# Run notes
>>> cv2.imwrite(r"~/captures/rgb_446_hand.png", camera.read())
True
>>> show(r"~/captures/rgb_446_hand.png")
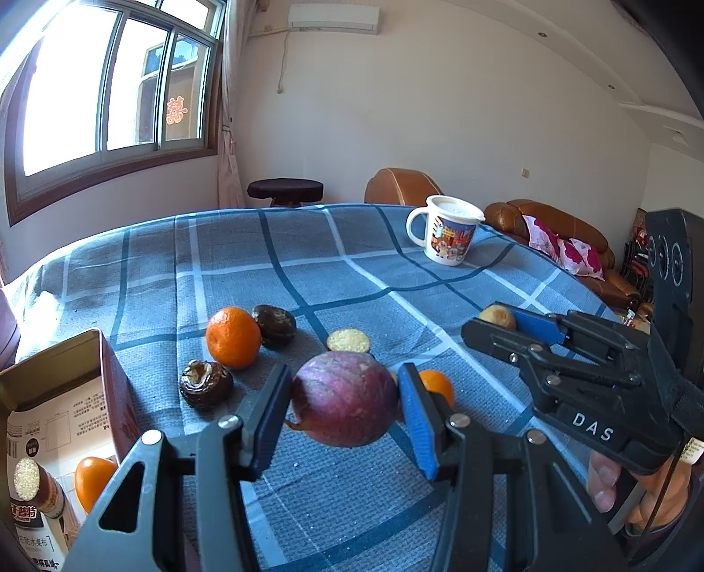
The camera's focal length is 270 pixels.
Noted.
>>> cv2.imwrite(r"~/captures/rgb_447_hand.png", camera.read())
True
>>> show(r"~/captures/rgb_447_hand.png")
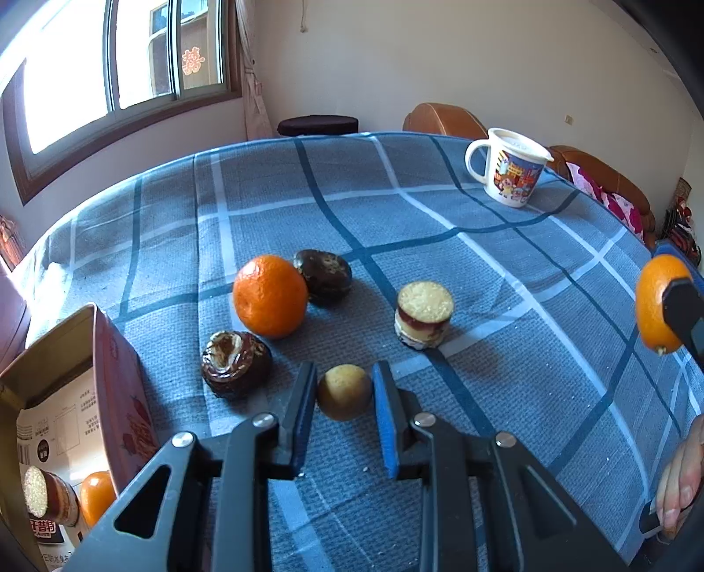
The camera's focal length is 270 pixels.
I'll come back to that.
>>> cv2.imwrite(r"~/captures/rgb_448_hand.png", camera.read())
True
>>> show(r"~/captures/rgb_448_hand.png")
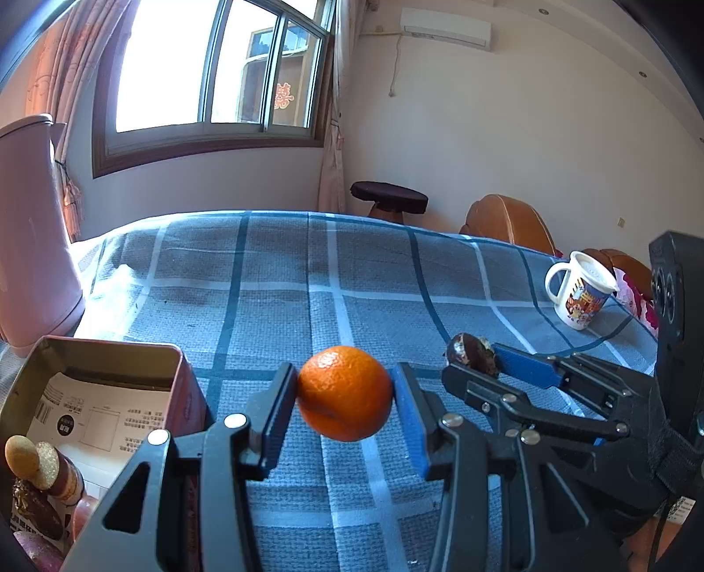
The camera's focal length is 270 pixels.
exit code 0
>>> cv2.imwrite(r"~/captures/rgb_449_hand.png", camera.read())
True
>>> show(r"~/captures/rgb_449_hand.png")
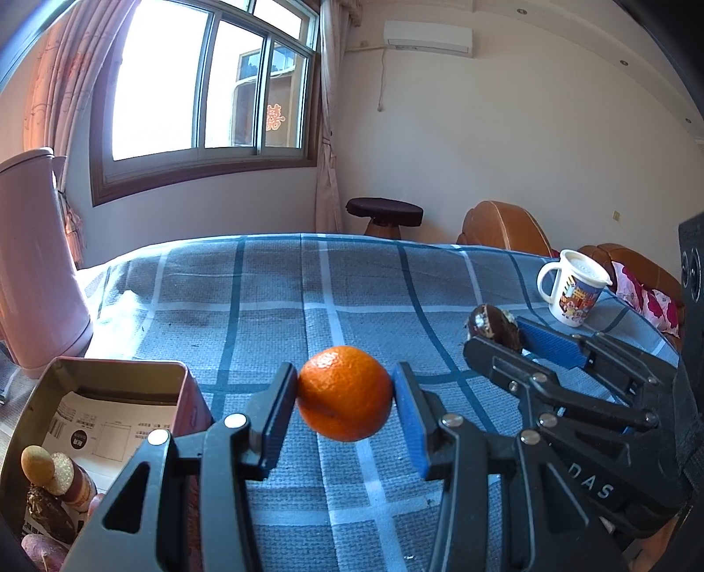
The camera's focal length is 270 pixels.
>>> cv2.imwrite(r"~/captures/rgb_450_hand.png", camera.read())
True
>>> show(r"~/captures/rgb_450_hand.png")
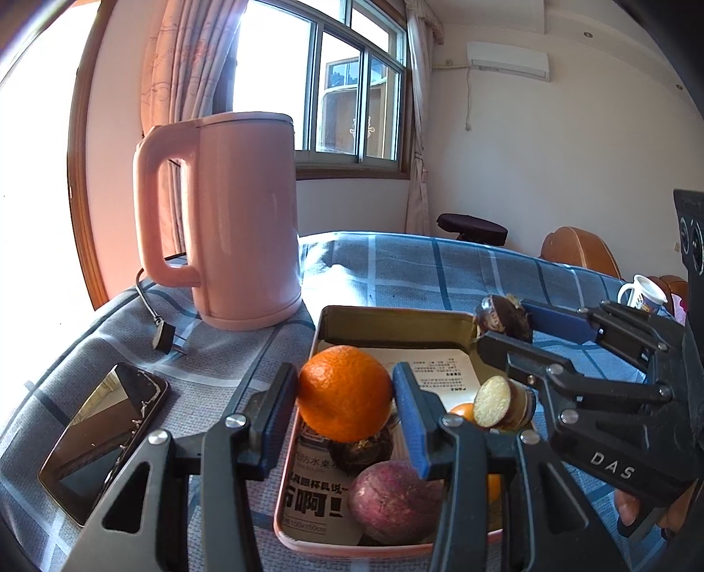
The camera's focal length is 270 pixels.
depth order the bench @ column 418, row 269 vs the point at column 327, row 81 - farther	point at column 327, row 81
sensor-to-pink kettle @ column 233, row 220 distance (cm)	23.7
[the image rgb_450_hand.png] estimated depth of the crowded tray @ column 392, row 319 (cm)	25.1
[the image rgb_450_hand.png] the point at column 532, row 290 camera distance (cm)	37.3
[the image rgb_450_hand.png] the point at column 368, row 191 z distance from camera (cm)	175.8
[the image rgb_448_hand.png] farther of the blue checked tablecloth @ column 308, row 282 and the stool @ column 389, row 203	stool
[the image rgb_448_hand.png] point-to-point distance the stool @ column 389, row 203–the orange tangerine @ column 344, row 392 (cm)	192.7
